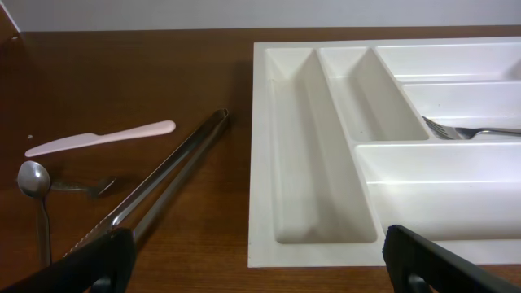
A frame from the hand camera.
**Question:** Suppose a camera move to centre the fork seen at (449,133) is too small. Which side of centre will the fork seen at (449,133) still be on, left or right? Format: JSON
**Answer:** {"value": "right"}

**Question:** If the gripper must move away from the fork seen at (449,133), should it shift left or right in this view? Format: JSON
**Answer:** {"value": "left"}

